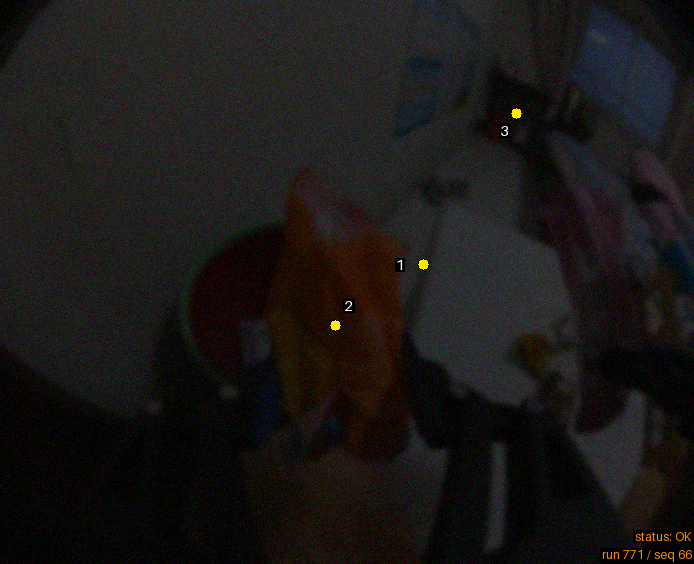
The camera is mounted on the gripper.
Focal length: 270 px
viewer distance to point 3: 1905 millimeters
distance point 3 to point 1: 2722 millimeters
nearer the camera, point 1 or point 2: point 2
